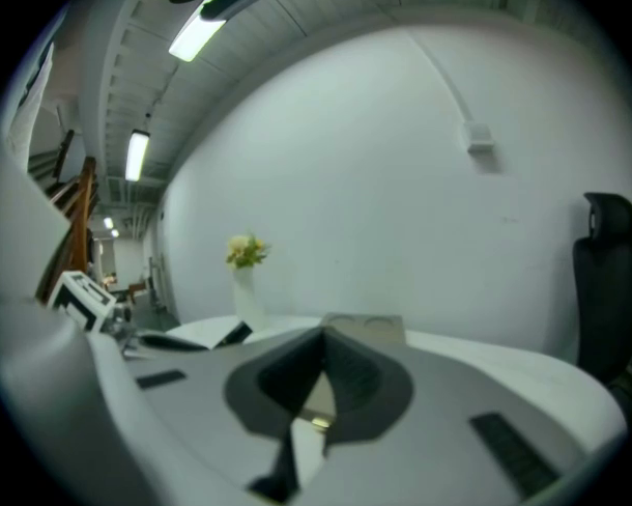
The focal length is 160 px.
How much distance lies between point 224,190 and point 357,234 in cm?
93.4

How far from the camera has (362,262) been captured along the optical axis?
0.515 m

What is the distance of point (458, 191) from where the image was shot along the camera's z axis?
34.9cm

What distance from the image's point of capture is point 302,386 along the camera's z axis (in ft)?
0.252

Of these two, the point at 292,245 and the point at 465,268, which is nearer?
the point at 465,268

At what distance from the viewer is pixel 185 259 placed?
138.4 centimetres

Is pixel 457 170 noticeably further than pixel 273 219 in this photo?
No

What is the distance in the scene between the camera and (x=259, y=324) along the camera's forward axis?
50.7cm

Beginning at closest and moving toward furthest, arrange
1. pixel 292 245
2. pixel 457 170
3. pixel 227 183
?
pixel 457 170, pixel 292 245, pixel 227 183

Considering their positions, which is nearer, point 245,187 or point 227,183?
point 245,187

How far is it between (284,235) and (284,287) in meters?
0.233

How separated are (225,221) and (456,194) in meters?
1.152

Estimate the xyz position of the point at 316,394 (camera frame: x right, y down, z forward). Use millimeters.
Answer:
(-1, 278, 245)

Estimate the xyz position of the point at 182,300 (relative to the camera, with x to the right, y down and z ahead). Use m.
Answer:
(-1.662, 0.584, 1.580)

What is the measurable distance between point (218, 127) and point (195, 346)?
166.8 cm

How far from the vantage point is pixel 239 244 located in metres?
0.463

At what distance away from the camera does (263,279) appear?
76.0cm

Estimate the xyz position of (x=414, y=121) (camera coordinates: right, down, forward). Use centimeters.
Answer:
(33.6, -45.4, 38.4)

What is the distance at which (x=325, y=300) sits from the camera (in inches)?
23.25

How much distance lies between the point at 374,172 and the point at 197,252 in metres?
1.457

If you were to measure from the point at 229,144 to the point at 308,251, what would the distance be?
101.2 centimetres

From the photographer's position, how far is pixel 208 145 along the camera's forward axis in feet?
3.614

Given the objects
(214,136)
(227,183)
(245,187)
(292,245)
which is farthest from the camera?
(214,136)
